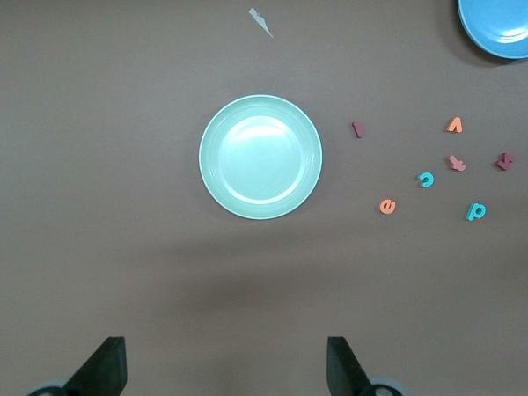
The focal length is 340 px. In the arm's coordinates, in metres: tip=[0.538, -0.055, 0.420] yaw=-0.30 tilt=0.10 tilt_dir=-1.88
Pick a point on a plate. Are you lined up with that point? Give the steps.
Plate: at (260, 151)
Going straight down, the gripper lands at: (242, 206)
Gap right in the picture ≈ 0.031 m
Gap up in the picture ≈ 0.089 m
Picture right, in the arm's axes = (cos(yaw), sin(yaw)) = (cos(-0.30), sin(-0.30)) = (0.955, -0.296)
Picture up, in the arm's axes = (-sin(yaw), cos(yaw)) = (0.296, 0.955)
Move = gap right × picture right + gap up × picture up = 0.031 × (0.955, -0.296) + 0.089 × (0.296, 0.955) = (0.056, 0.076) m
Goal = tip + move = (0.538, -0.055) + (0.056, 0.076) = (0.594, 0.021) m
Distance to move = √(0.056² + 0.076²) = 0.094 m
Lined up (within 0.02 m)? 0.094 ≥ 0.02, so no
